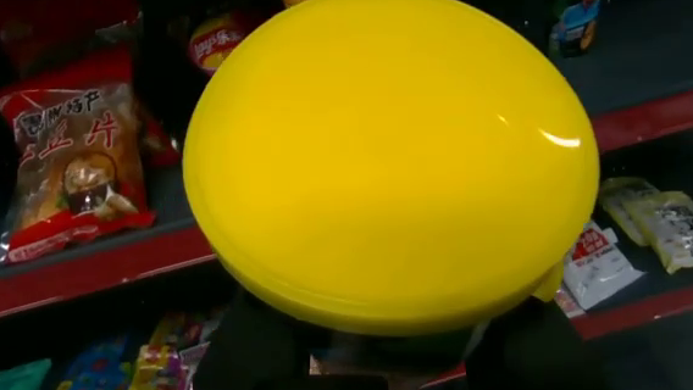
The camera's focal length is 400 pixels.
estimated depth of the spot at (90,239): 45.9 cm
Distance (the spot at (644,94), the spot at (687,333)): 95.1 cm
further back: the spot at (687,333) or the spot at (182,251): the spot at (687,333)
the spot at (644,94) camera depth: 43.7 cm
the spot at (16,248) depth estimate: 46.6 cm
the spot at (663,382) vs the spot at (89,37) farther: the spot at (663,382)
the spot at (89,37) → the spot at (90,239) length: 30.6 cm
